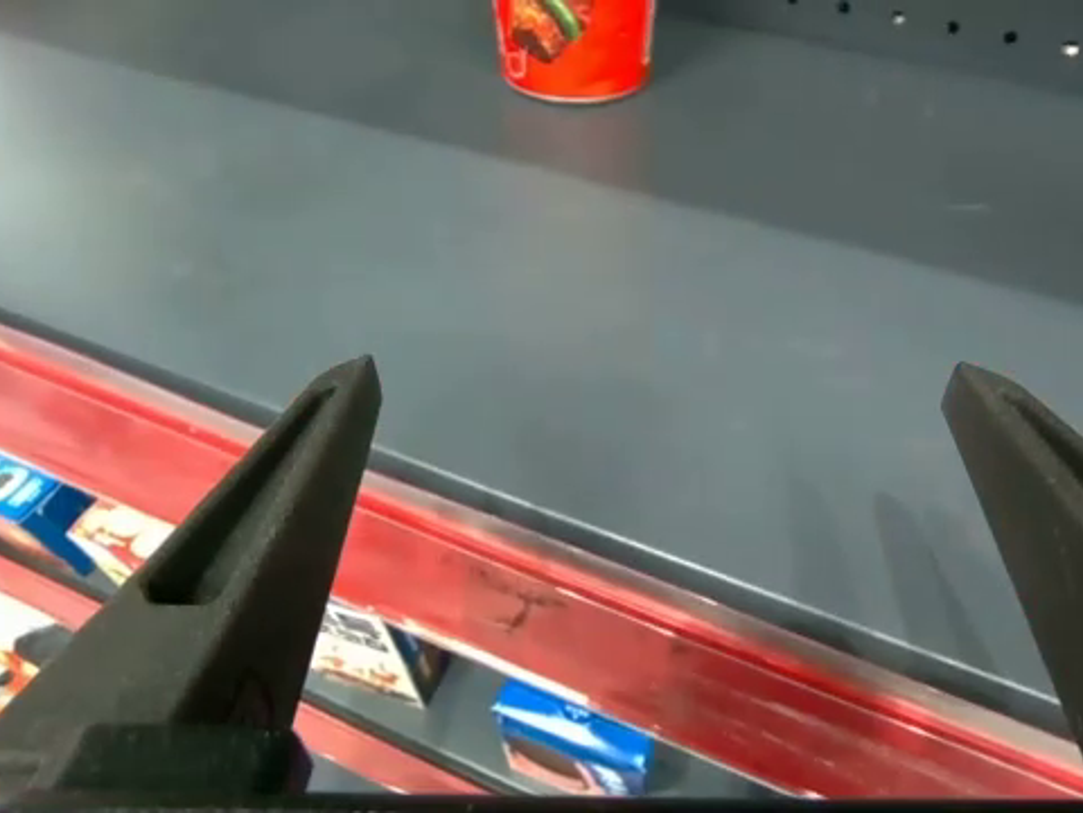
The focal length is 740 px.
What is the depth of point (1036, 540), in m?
0.097
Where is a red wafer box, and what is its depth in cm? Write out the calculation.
Location: (576, 55)
Opposite edges: (502, 51), (648, 51)
Size in pixels = 648 - 502 = 146 px
Physical size ~ 6.7 cm
Depth = focal length * physical size / size in pixels = 740 * 6.7 / 146 = 34.0 cm
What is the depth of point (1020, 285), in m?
0.260
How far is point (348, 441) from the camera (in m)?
0.109
